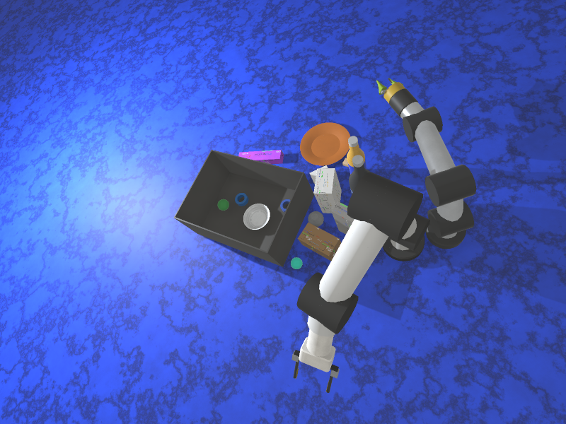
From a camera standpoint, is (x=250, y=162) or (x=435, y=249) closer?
(x=435, y=249)

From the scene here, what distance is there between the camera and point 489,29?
1346 mm

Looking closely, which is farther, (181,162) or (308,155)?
(181,162)

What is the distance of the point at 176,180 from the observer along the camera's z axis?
150.4cm

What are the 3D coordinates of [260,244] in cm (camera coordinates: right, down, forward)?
(-8.6, 12.1, 125.0)

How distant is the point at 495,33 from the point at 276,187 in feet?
3.505

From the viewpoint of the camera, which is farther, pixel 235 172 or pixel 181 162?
pixel 181 162

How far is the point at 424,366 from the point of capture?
3.104 feet

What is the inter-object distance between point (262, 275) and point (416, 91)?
37.08 inches

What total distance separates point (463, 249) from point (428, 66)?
2.563 ft

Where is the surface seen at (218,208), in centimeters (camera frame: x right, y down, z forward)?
(-26.4, -1.3, 137.0)

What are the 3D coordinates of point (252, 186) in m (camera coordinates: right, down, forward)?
(-0.126, -0.106, 1.367)

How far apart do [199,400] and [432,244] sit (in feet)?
2.988

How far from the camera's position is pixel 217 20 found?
1910 mm

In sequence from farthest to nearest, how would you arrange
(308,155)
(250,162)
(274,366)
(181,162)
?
(181,162)
(308,155)
(250,162)
(274,366)

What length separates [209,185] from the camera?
1.332m

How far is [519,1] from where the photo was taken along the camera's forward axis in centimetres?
135.7

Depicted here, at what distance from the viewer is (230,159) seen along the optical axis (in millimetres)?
1286

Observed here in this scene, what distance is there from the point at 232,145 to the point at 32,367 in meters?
1.206

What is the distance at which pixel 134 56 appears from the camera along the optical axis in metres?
2.008

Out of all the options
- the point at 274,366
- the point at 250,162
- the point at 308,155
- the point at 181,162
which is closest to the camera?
the point at 274,366

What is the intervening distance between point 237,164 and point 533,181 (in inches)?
39.78

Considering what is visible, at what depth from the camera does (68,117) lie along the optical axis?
194.5 cm
